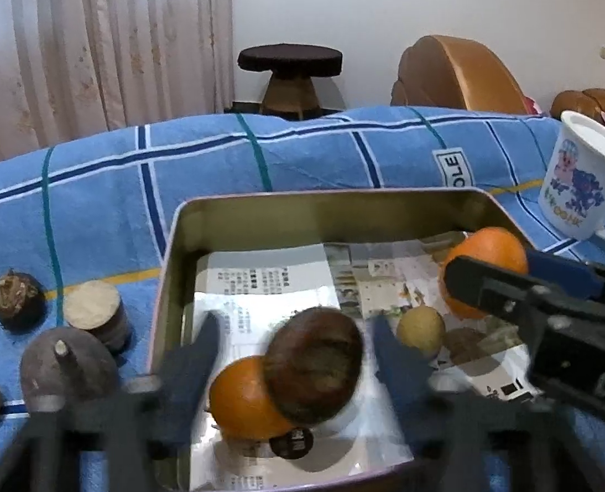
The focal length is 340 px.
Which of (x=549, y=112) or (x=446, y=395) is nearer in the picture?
(x=446, y=395)

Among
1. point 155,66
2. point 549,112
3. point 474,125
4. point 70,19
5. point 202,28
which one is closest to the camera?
point 474,125

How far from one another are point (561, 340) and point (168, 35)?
190.8cm

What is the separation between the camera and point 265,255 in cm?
21.4

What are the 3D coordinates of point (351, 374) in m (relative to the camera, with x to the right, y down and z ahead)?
(0.017, 0.043, 0.106)

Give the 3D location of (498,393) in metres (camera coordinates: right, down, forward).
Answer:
(0.102, 0.077, 0.142)

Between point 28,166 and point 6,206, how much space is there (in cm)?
3.5

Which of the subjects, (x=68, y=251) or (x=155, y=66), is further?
(x=155, y=66)

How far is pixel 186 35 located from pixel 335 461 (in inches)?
78.09

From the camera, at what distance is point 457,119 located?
27.8 cm

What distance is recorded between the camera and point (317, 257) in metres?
0.215

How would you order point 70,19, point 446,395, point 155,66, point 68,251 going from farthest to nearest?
point 155,66 > point 70,19 > point 68,251 > point 446,395

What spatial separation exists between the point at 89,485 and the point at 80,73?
1244 millimetres

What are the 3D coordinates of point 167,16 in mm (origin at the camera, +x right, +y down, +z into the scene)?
(-688, -1167, 1339)

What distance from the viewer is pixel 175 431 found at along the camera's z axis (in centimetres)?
6.3

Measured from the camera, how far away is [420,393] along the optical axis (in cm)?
7.1

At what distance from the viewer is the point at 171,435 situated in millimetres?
62

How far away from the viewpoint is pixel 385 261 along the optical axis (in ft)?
0.710

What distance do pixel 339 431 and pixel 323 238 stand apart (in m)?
0.122

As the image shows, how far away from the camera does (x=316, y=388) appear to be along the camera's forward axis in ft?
0.330

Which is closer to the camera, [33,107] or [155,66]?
[33,107]

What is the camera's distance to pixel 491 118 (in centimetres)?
29.3

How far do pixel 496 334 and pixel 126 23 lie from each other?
5.158ft
